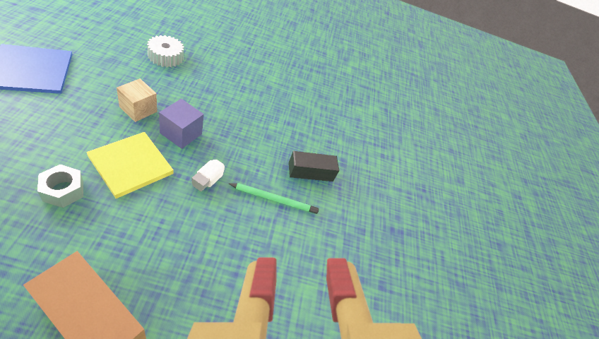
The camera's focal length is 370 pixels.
### What's the left-right separation from the fingertips to the tile @ [129, 164]? [cm]
17.1 centimeters left.

### From the wrist camera view, is the block @ [82, 302] on the gripper's left side? Reply YES or NO.
YES.

### how far left or right do the fingers have to go to be in line with the block @ [313, 166]
[cm]
1.7 centimeters right.

### how do i move the hand so it points straight at the nut @ [58, 178], left/right and up/down
[cm]
22.3 centimeters left, 0.5 centimeters up.

### Along the direction of approach, how far does the spot at pixel [175, 73] lie ahead of the tips? [cm]
About 32.8 centimeters.

### What direction, left or right, puts the gripper in line with the cube @ [181, 123]?
Left.

### Please report the up or down distance, in the wrist camera image, between the gripper's pointing line and the cube @ [181, 123]. [cm]
4.9 centimeters up.

